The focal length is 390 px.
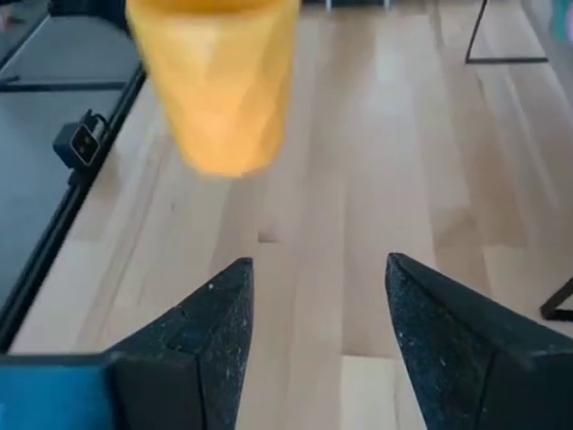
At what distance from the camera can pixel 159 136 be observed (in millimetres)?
548

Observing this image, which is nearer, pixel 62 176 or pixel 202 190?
pixel 202 190

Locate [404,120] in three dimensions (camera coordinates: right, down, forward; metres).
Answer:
(0.158, -0.128, 0.527)

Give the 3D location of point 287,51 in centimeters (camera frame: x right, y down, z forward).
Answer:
(0.0, -8.3, 19.8)

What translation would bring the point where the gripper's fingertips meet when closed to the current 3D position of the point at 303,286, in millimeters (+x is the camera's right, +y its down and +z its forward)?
(9, 53, 285)

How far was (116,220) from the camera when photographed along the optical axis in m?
0.464

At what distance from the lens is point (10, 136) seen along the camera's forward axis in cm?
205.2

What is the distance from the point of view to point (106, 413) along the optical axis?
0.038 metres

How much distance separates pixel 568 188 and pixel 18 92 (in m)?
2.779

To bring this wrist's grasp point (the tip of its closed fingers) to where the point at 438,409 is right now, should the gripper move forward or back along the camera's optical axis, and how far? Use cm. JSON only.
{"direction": "back", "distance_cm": 3.1}

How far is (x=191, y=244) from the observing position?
1.424 feet

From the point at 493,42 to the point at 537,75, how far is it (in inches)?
3.85

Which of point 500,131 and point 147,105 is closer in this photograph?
point 500,131

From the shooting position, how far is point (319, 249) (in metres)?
0.418

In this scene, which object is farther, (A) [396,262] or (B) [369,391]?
(B) [369,391]

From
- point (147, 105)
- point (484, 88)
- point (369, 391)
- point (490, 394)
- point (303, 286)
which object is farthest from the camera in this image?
point (147, 105)

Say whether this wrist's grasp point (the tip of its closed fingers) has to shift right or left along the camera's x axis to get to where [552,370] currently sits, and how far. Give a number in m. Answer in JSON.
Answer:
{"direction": "right", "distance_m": 0.025}

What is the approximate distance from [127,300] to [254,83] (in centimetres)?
29.5

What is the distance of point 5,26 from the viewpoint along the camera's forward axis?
2496 millimetres

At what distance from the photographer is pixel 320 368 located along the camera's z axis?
1.133 feet

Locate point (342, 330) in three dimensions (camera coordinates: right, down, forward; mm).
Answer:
(52, 108, 365)

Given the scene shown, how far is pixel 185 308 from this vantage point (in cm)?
7.5

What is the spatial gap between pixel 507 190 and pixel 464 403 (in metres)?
0.440

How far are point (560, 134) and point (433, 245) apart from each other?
0.243m

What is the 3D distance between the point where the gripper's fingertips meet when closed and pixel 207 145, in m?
0.144

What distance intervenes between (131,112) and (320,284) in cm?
40.0

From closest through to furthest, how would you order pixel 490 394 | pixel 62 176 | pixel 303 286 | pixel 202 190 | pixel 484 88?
pixel 490 394, pixel 303 286, pixel 202 190, pixel 484 88, pixel 62 176
